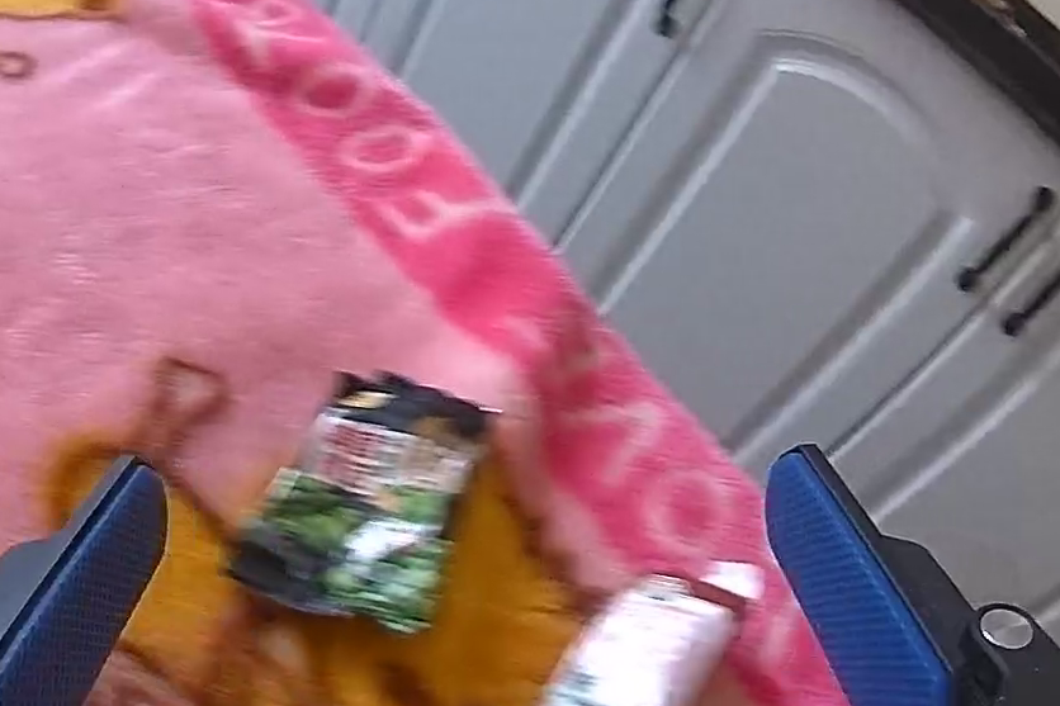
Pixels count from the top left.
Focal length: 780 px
<question>Determine whether the dark green crumpled wrapper is wider than 10 cm. (Y/N)</question>
<answer>N.</answer>
<question>For the dark green crumpled wrapper and the pink blanket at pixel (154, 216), which is farther from the camera?</question>
<answer>pink blanket</answer>
